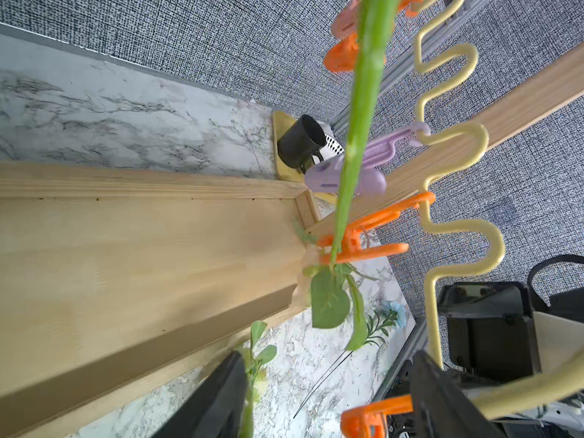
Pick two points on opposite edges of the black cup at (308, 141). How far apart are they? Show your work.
Physical size ≈ 12.0 cm
Opposite edges: (286, 164), (322, 128)
Size in the image = √((322 − 286)² + (164 − 128)²) = 51 px
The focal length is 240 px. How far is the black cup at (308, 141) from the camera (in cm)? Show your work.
Depth = focal length × physical size ÷ size in the image = 240 × 12.0 ÷ 51 = 56.5 cm
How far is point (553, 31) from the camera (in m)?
0.569
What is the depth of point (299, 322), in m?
0.460
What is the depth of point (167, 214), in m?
0.354
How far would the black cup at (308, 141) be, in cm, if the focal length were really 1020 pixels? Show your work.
Depth = focal length × physical size ÷ size in the image = 1020 × 12.0 ÷ 51 = 240.0 cm
